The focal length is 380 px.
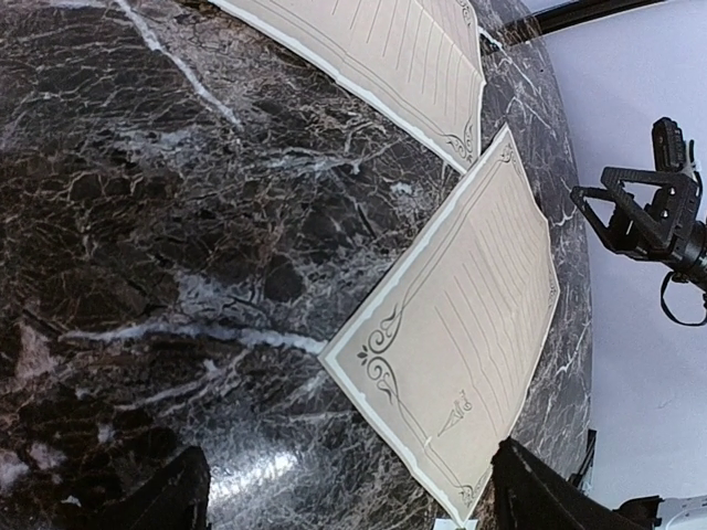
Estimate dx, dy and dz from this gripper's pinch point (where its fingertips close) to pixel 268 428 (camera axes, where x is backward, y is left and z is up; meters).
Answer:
(-0.031, 0.029, -0.003)

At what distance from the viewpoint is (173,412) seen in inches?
4.00

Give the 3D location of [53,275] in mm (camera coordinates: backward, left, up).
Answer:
(-81, 78, -2)

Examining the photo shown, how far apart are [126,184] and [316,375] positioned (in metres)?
0.094

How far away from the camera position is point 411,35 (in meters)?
0.194

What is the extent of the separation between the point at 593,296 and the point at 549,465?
0.311 metres

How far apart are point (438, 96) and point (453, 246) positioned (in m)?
0.091

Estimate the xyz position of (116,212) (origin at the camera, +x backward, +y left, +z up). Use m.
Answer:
(-0.094, 0.065, 0.015)

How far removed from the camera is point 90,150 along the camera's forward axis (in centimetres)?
8.8

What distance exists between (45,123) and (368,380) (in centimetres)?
15.1

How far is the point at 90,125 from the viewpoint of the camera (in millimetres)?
88

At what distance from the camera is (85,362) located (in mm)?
85

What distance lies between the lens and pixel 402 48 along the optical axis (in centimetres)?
18.7

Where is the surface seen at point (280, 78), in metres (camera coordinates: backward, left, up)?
(-0.135, 0.025, 0.073)

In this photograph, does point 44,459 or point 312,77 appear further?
point 312,77

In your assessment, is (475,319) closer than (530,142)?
Yes

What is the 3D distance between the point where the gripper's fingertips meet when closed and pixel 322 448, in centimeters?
5.0

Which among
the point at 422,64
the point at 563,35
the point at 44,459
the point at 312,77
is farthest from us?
the point at 563,35

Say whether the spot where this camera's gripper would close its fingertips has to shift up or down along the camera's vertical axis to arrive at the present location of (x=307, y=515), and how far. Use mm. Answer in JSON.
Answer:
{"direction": "down", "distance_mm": 46}

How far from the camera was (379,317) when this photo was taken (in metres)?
0.163

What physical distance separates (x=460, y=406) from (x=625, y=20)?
0.653 meters

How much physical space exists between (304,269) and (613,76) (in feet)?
2.040

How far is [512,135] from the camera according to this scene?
0.290 m

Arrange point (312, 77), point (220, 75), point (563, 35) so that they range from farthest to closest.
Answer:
point (563, 35) > point (312, 77) > point (220, 75)

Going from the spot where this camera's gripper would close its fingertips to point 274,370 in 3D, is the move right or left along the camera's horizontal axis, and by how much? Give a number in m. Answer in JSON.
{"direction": "left", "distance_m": 0.027}

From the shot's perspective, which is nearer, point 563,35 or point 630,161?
point 630,161

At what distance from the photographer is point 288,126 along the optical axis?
13.6 centimetres
